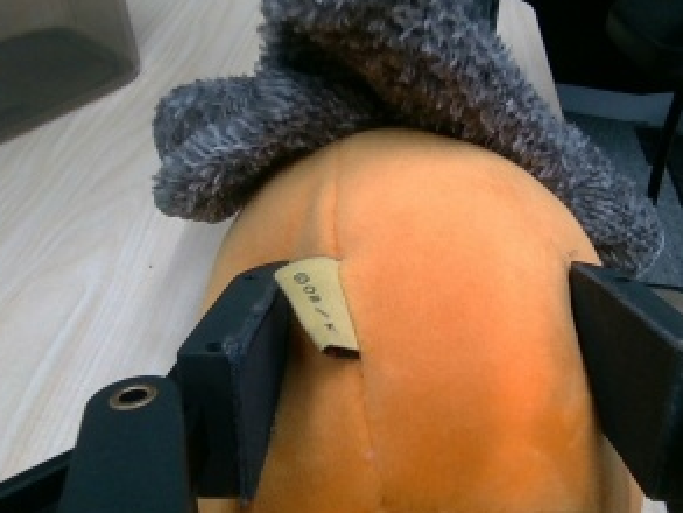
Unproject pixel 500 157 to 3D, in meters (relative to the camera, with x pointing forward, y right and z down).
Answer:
(0.126, 0.040, -0.025)

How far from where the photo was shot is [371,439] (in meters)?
0.08

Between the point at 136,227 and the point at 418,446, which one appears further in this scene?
the point at 136,227

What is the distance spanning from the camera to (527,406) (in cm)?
7.7

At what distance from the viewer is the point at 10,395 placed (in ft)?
0.66

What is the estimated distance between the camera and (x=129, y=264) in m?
0.24

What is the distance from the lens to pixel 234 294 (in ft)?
0.28

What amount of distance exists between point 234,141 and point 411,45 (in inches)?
2.04

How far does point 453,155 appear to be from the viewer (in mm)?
110

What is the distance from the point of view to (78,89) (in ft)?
1.10

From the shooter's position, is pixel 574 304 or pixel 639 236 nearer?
pixel 574 304

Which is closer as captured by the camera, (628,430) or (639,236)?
(628,430)

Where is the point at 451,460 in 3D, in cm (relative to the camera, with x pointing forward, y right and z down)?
(7.5, 1.7, 3.1)

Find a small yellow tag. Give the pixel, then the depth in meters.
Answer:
(320,304), 0.085 meters

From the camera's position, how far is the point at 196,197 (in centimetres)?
14.4

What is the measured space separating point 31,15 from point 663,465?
45.1 centimetres

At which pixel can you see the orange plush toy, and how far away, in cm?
[451,371], 7.9 cm

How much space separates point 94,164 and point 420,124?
22.9 cm
